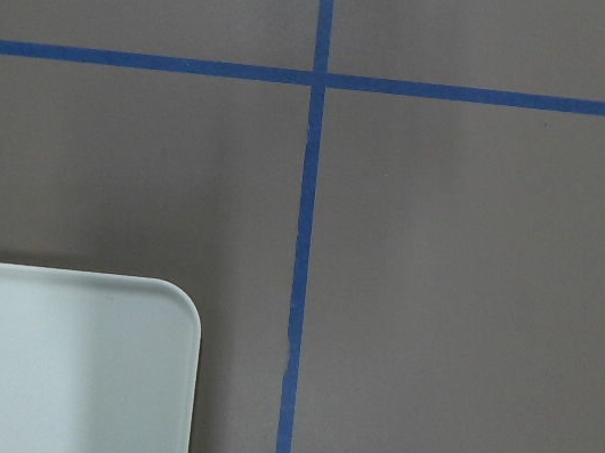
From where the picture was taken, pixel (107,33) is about 36.9 centimeters away.
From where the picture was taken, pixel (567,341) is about 37.4 centimeters away.
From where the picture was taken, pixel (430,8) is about 37.4 centimeters away.
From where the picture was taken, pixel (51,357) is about 36.2 centimeters away.
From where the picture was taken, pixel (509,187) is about 37.4 centimeters away.
